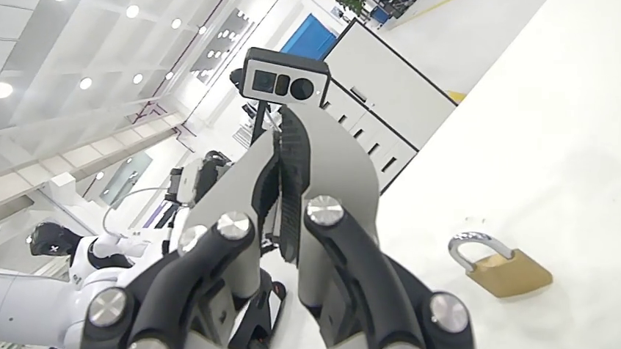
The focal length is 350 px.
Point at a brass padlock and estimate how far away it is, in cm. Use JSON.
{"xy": [506, 273], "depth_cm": 23.5}
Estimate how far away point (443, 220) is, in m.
0.37
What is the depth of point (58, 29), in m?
3.86
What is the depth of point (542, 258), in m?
0.24
